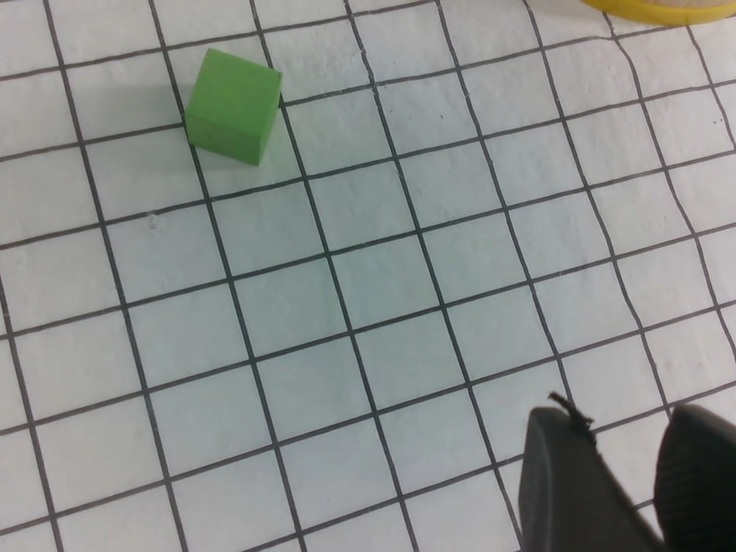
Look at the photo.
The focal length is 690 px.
Query: Tell me how far into the scene point (584, 436) sits, measured from the camera.
Result: around 10.3 cm
Query: How far does point (208, 330) lie from the point of view of this shot?
Result: around 31.7 cm
Query: If you stretched a string from point (343, 23) straight to point (208, 330), how long would it be?
Result: around 17.6 cm
Query: Is point (520, 244) more distant from the camera than 20 cm?
Result: yep
Query: I want to know how far point (652, 277) is from the camera.
Result: around 37.4 cm
Query: For this image, determine the depth of point (343, 23).
Result: around 36.6 cm
Query: need distance point (520, 244) to point (401, 51)
Result: around 12.0 cm
